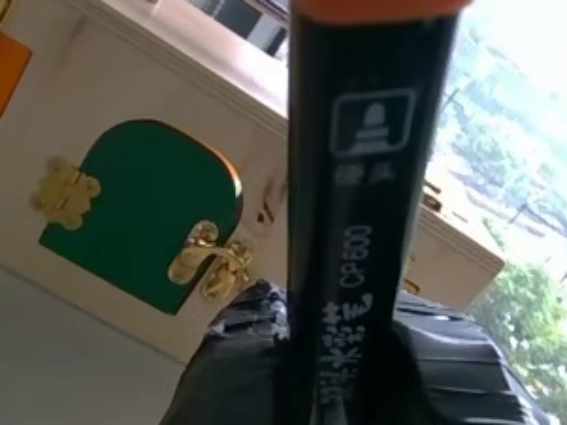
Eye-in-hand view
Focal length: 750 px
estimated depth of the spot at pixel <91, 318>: 338 millimeters
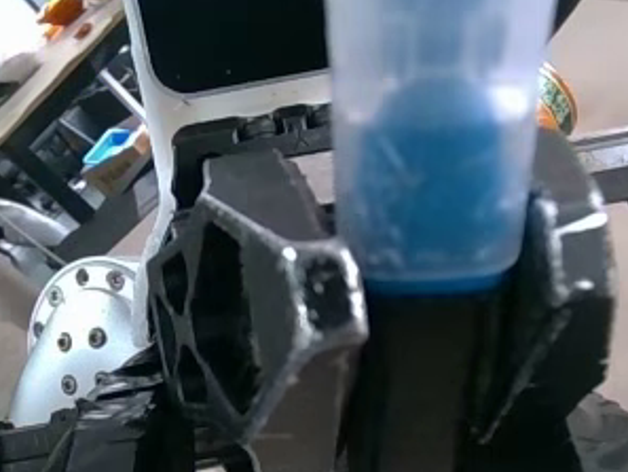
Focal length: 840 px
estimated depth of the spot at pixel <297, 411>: 62 millimeters
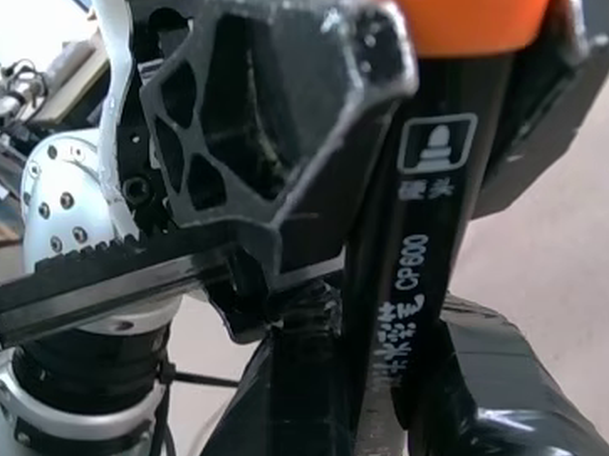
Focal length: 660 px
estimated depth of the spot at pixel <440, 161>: 58 millimeters
